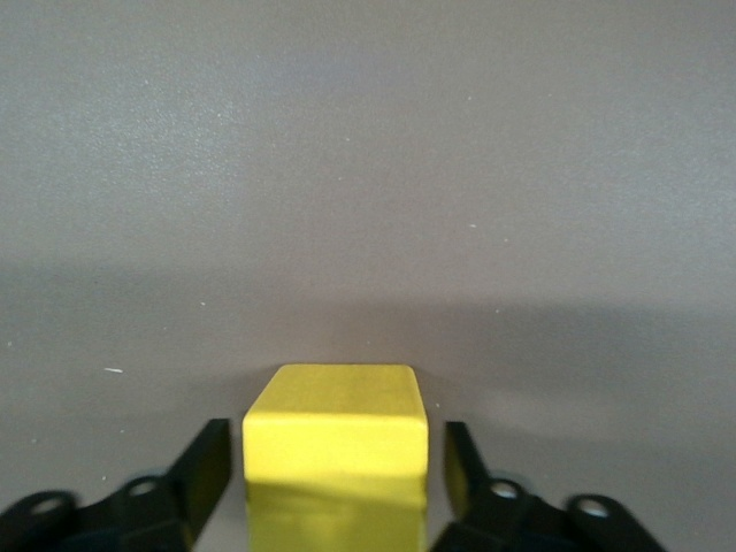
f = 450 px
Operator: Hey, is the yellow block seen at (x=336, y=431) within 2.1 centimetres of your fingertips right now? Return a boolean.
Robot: false
